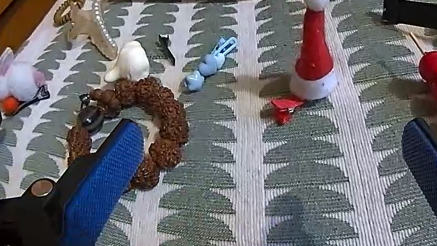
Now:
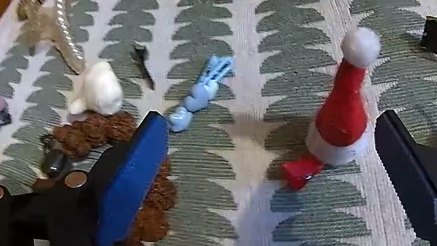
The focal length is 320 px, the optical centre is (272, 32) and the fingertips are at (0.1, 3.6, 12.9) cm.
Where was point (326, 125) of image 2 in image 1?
[300, 65]
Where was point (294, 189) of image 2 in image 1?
[281, 124]
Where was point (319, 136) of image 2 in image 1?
[297, 76]
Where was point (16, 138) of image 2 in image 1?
[54, 107]
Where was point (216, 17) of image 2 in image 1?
[224, 14]
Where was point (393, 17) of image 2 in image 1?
[360, 1]
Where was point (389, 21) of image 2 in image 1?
[357, 4]
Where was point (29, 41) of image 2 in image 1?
[67, 37]
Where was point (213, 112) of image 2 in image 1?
[220, 77]
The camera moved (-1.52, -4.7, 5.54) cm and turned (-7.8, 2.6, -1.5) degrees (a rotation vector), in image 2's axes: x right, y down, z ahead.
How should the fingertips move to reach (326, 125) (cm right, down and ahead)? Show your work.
In image 1: (300, 65)
Lens distortion: small
Corrected for the turn = (300, 65) rotated by (7.8, -2.6, 1.5) degrees = (285, 22)
Parallax in y = 22 − 125 = -103 px
Pixels from centre = 22 − 32 = -10 px
Depth = (focal length × move down − pixels from centre × move ahead) ÷ parallax = (320 × (-4.7) − (-10) × 5.54) ÷ (-103) = (-1504 − (-55.4)) ÷ (-103) = -1448.6 ÷ (-103) = 14.1 cm
Right of the camera = (x − centre x) × depth ÷ focal length = (326 − 272) × 14.1 ÷ 320 = 2.4 cm
Down from the camera = (y − centre y) × depth ÷ focal length = (125 − 32) × 14.1 ÷ 320 = 4.1 cm
Offset = (right, down, depth) − fingertips = (2.4, 4.1, 14.1) − (0.1, 3.6, 12.9) = (2.3, 0.5, 1.2) cm
Would closing now pinch that exact spot? maybe
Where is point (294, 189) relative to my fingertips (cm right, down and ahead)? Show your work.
In image 1: (281, 124)
Lens distortion: too large to triangulate
Estimated depth ≈ 14.3 cm
Right of the camera ≈ 1.1 cm
Down from the camera ≈ 7.7 cm
Offset = (right, down, depth) − fingertips = (1.1, 7.7, 14.3) − (0.1, 3.6, 12.9) = (1.0, 4.1, 1.4) cm
Would closing now pinch that exact spot? no
